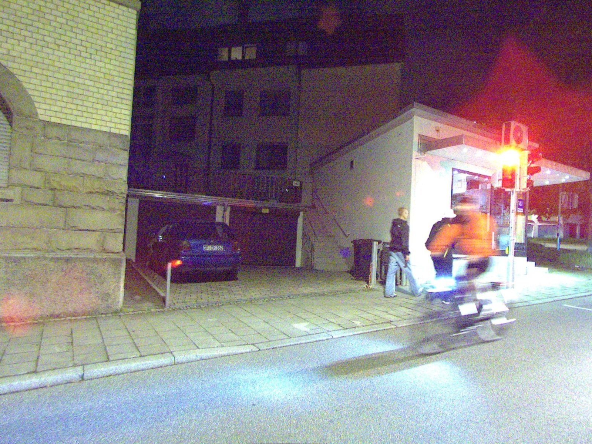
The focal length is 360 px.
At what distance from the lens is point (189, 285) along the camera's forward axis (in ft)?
25.3

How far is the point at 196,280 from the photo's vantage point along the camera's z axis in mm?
8181

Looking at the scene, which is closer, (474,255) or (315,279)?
(474,255)

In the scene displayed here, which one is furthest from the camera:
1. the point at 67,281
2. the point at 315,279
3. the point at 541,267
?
the point at 541,267

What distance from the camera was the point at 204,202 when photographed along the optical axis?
1262 centimetres

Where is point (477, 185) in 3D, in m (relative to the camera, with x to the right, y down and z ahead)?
(5.43, -1.04, 11.03)

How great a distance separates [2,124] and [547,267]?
15605 millimetres

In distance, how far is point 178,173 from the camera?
12378 mm

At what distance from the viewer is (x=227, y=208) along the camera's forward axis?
508 inches

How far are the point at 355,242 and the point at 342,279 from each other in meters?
1.25

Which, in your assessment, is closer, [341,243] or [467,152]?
[467,152]

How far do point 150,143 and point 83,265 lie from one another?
15702 millimetres

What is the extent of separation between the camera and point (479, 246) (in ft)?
16.7

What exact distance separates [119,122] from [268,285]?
14.0ft

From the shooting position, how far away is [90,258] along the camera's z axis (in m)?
5.30

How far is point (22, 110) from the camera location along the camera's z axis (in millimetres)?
4906

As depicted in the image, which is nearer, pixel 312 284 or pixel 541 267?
pixel 312 284

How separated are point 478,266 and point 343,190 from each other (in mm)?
8194

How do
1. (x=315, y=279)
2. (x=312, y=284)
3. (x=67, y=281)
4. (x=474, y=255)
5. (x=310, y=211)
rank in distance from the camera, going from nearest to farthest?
(x=474, y=255)
(x=67, y=281)
(x=312, y=284)
(x=315, y=279)
(x=310, y=211)

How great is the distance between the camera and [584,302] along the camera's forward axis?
7.65m

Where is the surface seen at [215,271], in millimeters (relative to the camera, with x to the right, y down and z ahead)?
(-2188, 1293, 9778)

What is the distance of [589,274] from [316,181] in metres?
9.92

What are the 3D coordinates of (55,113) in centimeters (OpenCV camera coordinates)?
(-344, -149, 516)
